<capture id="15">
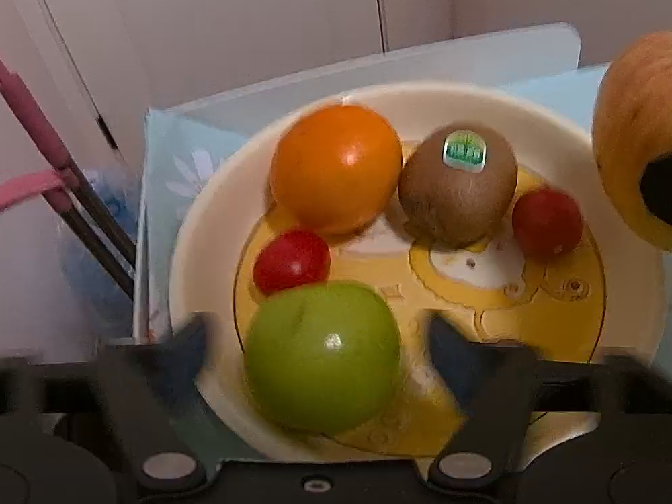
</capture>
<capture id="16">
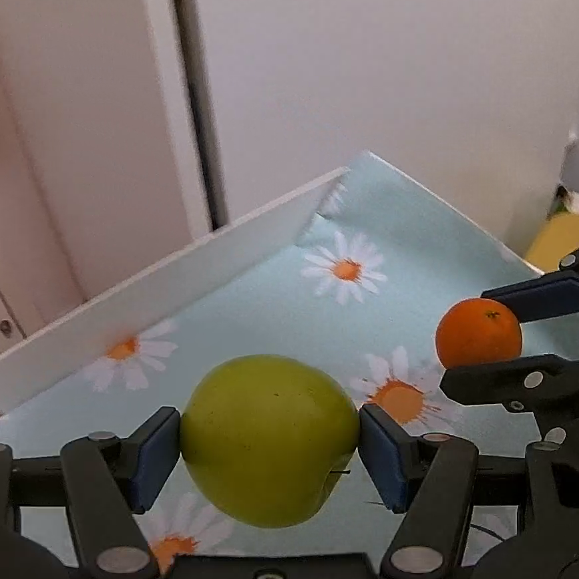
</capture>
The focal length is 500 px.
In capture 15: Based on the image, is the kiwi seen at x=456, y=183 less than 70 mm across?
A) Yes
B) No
A) Yes

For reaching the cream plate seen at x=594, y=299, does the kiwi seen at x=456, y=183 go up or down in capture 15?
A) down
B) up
A) down

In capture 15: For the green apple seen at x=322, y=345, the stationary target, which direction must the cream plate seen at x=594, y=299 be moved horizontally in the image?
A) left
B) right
A) left

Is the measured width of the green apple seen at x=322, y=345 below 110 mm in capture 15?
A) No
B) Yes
B) Yes

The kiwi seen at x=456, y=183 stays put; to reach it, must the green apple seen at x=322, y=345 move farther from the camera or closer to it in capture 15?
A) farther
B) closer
A) farther

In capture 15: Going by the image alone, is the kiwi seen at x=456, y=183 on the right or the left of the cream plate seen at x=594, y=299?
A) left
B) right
A) left

